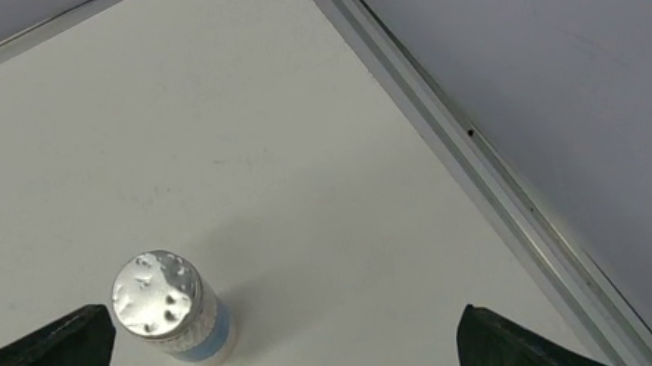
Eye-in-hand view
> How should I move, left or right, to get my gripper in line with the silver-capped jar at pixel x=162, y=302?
Left, that's it.
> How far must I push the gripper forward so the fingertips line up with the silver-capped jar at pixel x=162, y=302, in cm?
I'd say 12.6 centimeters.
